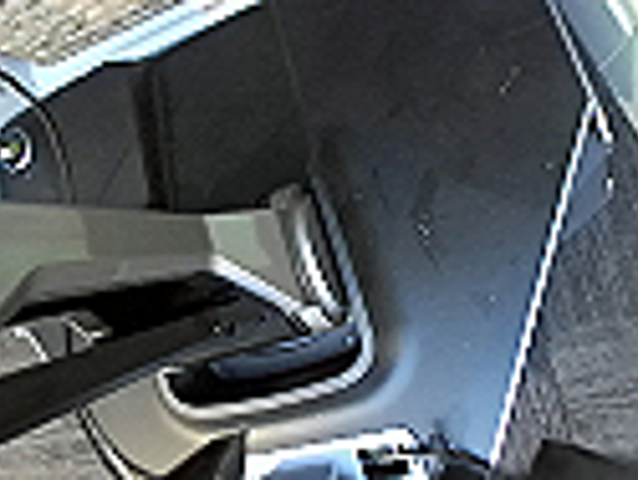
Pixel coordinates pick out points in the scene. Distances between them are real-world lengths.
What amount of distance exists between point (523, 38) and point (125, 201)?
42.1cm

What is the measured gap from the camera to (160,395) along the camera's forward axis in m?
0.447

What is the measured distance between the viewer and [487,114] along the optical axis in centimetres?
37.8

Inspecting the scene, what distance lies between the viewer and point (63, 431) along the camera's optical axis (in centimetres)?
88.1

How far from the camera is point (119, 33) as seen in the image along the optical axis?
72.2 cm

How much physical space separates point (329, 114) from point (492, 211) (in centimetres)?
17.4

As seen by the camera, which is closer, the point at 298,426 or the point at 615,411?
the point at 298,426

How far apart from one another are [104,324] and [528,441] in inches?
23.91

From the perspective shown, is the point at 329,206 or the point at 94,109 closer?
the point at 329,206

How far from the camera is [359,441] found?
0.383m

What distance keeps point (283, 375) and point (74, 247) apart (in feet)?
1.013

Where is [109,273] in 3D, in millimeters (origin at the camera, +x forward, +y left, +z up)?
(180, 85, -14)

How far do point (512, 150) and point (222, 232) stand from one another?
9.87 inches

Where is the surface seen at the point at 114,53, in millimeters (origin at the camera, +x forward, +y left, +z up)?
(740, 341, 311)

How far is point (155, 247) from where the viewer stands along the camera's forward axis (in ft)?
0.683

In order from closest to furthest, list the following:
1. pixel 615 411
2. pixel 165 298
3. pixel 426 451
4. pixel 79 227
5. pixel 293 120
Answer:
pixel 79 227 → pixel 165 298 → pixel 426 451 → pixel 293 120 → pixel 615 411

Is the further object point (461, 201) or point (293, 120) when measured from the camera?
point (293, 120)

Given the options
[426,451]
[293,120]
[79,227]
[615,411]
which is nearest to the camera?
[79,227]

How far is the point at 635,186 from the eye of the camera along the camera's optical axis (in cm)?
59.5

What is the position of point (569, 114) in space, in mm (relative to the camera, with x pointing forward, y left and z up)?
(358, -200, 100)

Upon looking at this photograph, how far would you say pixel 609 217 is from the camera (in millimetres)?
604

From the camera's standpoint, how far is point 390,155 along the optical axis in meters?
0.401

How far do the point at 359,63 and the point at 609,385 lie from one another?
1.787ft
